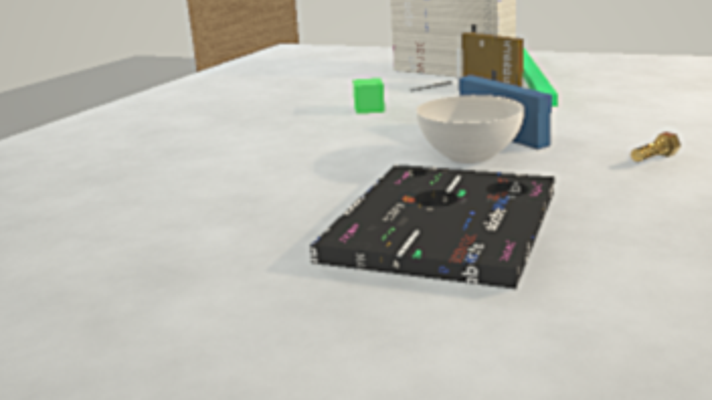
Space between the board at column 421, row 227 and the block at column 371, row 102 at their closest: 20.8 cm
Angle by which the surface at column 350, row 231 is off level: 0°
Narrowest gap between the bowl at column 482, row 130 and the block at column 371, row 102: 13.0 cm
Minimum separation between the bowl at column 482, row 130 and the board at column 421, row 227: 3.0 cm
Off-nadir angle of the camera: 68°
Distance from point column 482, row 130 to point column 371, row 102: 22.4 cm
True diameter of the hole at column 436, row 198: 3.2 cm
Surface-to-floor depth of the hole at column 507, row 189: 0.8 cm
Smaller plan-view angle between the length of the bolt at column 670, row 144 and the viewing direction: 58°
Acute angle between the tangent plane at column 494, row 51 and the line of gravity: 0°
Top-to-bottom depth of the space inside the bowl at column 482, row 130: 3.5 cm
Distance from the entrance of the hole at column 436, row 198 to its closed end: 1.2 cm
